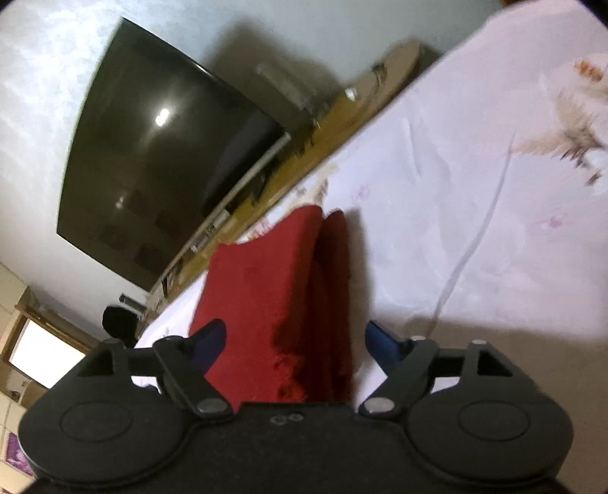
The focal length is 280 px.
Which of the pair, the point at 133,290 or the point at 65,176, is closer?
the point at 65,176

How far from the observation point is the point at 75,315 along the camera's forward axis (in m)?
2.338

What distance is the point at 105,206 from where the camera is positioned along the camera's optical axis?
1001 mm

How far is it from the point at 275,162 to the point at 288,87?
0.265 metres

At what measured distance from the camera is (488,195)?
0.160 m

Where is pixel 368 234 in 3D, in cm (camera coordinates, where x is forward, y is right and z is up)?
(24.1, 6.0, 2.1)

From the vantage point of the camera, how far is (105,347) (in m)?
0.075

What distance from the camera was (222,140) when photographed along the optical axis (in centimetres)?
82.1

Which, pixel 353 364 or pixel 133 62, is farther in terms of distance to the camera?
pixel 133 62

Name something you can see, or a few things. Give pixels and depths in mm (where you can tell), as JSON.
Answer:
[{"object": "large dark television", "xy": [160, 152], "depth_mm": 841}, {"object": "sheet", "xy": [475, 190], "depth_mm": 170}, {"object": "red garment", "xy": [274, 289]}]

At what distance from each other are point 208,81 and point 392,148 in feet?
2.181

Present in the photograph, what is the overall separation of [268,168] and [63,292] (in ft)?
8.388

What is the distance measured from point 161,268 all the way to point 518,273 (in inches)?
55.50

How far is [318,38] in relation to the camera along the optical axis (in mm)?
770

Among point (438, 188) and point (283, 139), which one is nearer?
point (438, 188)

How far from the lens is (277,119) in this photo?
850mm

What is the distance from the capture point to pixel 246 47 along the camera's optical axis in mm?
800

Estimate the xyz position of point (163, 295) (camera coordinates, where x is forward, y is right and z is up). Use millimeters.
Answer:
(1342, -698, -188)
